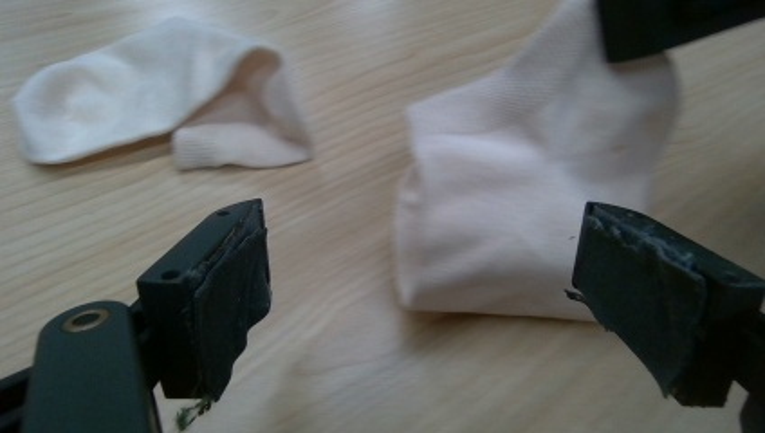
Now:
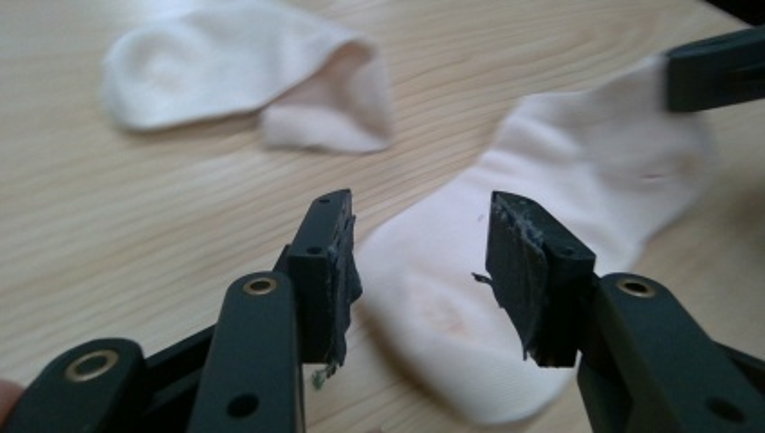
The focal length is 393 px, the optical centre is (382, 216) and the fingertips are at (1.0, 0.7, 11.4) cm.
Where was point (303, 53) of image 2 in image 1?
[213, 69]
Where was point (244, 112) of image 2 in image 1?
[156, 136]
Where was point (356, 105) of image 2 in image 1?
[273, 117]
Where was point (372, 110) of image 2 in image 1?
[288, 121]
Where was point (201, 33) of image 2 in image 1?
[123, 62]
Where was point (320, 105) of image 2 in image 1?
[237, 121]
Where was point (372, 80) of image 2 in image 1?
[283, 88]
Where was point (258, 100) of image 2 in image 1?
[168, 122]
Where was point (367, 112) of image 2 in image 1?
[283, 123]
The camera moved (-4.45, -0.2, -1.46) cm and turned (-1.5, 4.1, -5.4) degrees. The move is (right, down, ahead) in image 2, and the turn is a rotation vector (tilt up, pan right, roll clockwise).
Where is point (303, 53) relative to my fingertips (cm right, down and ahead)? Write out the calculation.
Same point in image 1: (213, 69)
Lens distortion: small
With the camera's turn undone = (213, 69) rotated by (1.5, -4.1, 5.4) degrees = (192, 35)
Shift in x = 192 - 303 = -111 px
Pixels from centre = 192 - 382 = -190 px
Depth = (focal length * move right - pixels from centre * move ahead) / shift = (393 * (-4.45) - (-190) * (-1.46)) / (-111) = (-1748.85 - 277.4) / (-111) = -2026.25 / (-111) = 18.3 cm
Right of the camera = (x - centre x) * depth / focal length = (303 - 382) * 18.3 / 393 = -3.7 cm
Down from the camera = (y - centre y) * depth / focal length = (53 - 216) * 18.3 / 393 = -7.6 cm
Offset = (right, down, depth) - fingertips = (-3.7, -7.6, 18.3) - (1.0, 0.7, 11.4) = (-4.7, -8.3, 6.9) cm
Would the fingertips close on that exact spot? no
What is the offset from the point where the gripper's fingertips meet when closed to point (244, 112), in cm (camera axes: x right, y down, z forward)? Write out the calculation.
Same point in image 1: (156, 136)
Lens distortion: small
With the camera's turn undone = (156, 136) rotated by (1.5, -4.1, 5.4) degrees = (125, 98)
Shift in x = 125 - 244 = -119 px
Pixels from centre = 125 - 382 = -257 px
Depth = (focal length * move right - pixels from centre * move ahead) / shift = (393 * (-4.45) - (-257) * (-1.46)) / (-119) = (-1748.85 - 375.22) / (-119) = -2124.07 / (-119) = 17.8 cm
Right of the camera = (x - centre x) * depth / focal length = (244 - 382) * 17.8 / 393 = -6.3 cm
Down from the camera = (y - centre y) * depth / focal length = (112 - 216) * 17.8 / 393 = -4.7 cm
Offset = (right, down, depth) - fingertips = (-6.3, -4.7, 17.8) - (1.0, 0.7, 11.4) = (-7.3, -5.4, 6.4) cm
Would the fingertips close on that exact spot? no
